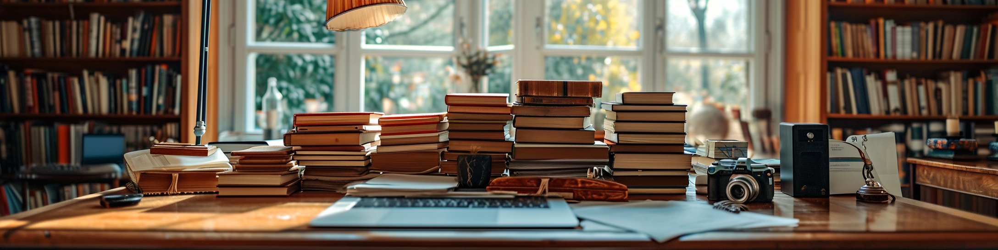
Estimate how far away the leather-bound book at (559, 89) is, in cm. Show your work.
Edge pixels: (517, 88), (602, 89)
True size parallel to the image plane ~ 19.9 cm
Size in the image = sqrt((602 - 517)**2 + (89 - 88)**2) = 85 px
Focal length ~ 600 px
Distance = focal length * true size / size in the image = 600 * 19.9 / 85 = 140.5 cm
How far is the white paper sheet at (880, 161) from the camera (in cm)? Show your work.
Edge pixels: (892, 132), (892, 195)
True size parallel to the image plane ~ 16.3 cm
Size in the image = 195 - 132 = 63 px
Distance = focal length * true size / size in the image = 600 * 16.3 / 63 = 155.2 cm
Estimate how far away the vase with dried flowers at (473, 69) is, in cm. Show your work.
Edge pixels: (487, 50), (468, 92)
True size parallel to the image plane ~ 24.9 cm
Size in the image = sqrt((487 - 468)**2 + (92 - 50)**2) = 46 px
Distance = focal length * true size / size in the image = 600 * 24.9 / 46 = 324.8 cm
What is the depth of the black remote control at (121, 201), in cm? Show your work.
Edge pixels: (100, 201), (142, 198)
True size parallel to the image plane ~ 8.3 cm
Size in the image = sqrt((142 - 100)**2 + (201 - 198)**2) = 42 px
Distance = focal length * true size / size in the image = 600 * 8.3 / 42 = 118.6 cm
